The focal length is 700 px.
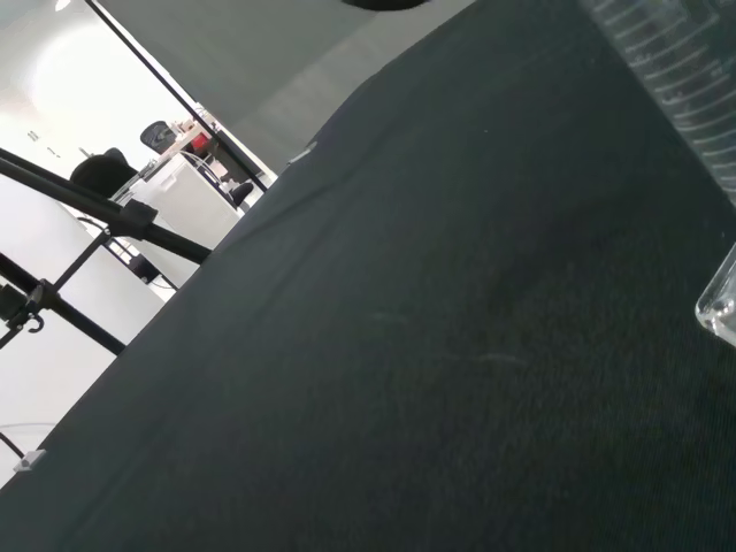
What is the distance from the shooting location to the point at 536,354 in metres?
0.206

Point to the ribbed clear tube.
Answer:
(679, 63)

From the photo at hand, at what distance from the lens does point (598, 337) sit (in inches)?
7.59

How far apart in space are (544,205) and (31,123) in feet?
25.351

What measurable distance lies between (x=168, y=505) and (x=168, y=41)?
2.377 m

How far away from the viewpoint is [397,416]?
23.4cm

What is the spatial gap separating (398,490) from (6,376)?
2.340m

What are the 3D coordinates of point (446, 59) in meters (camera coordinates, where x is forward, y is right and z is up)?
(0.645, 0.069, 0.200)

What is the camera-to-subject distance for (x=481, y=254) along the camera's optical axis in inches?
11.13

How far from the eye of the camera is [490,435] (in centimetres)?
19.3

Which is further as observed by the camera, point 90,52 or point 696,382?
point 90,52

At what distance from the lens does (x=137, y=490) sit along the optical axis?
1.144 ft

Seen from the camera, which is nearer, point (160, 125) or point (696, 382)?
point (696, 382)

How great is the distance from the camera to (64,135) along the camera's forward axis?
7.173 metres

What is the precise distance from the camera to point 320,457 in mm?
248

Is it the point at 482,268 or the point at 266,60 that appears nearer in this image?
the point at 482,268

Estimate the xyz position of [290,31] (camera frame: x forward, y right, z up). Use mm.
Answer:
(2090, -239, 728)

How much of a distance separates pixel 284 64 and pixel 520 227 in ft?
6.703
